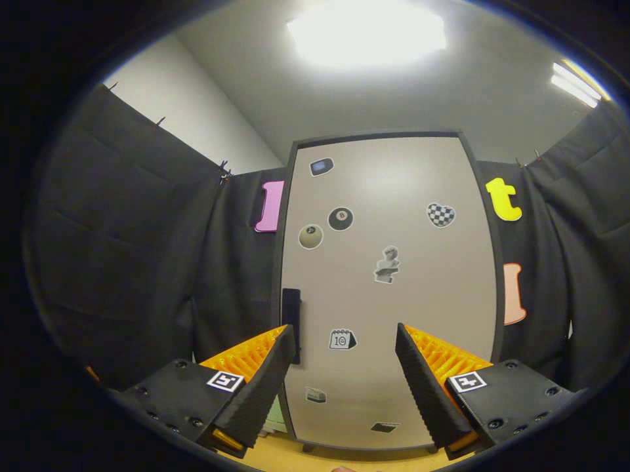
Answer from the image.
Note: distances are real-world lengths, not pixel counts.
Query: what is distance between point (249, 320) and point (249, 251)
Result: Straight line: 34.8 cm.
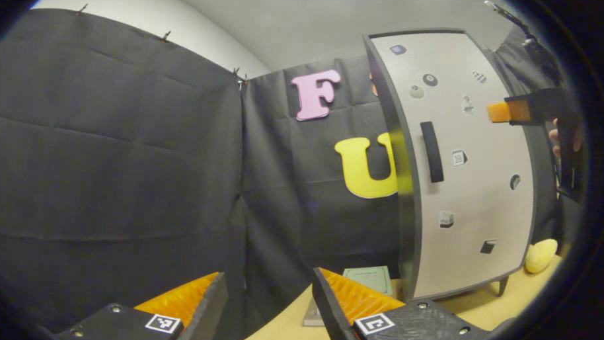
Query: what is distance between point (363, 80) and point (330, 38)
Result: Straight line: 177.8 cm.
